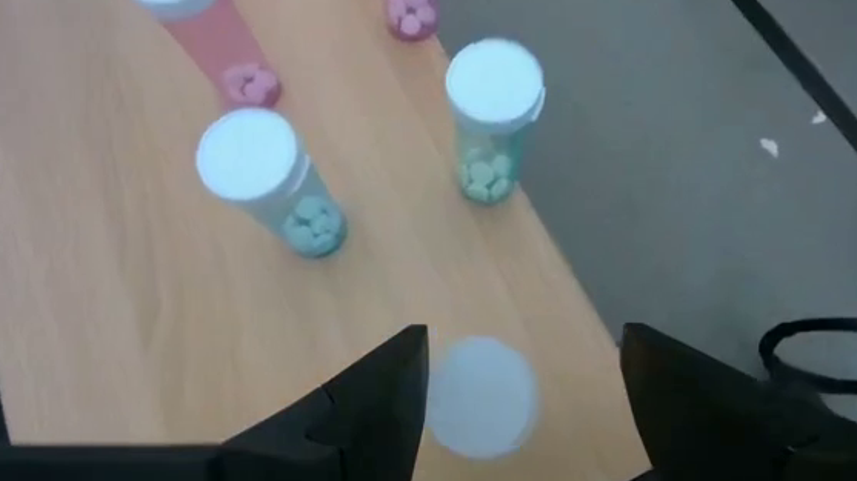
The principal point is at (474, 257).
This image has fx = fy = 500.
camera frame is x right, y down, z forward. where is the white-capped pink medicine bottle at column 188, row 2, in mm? -83, -74, 142
